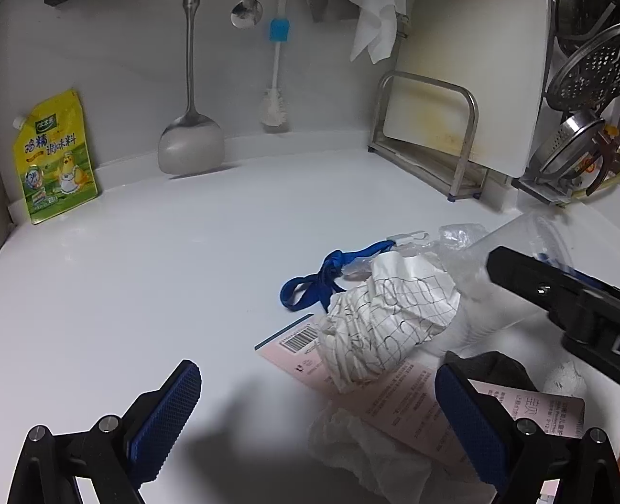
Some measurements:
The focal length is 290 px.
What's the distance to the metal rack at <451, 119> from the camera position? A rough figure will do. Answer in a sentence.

That's 36 cm.

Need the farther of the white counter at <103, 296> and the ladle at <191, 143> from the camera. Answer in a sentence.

It's the ladle.

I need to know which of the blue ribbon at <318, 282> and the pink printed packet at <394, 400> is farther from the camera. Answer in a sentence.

I think the blue ribbon.

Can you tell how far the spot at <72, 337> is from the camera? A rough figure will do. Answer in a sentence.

The camera is 17 cm from the spot at <72, 337>.

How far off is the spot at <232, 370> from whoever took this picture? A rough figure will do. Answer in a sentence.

The spot at <232, 370> sits about 17 cm away.

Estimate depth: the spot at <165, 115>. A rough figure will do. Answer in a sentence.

Its depth is about 36 cm.

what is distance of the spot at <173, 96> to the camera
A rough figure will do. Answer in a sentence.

It's about 35 cm away.

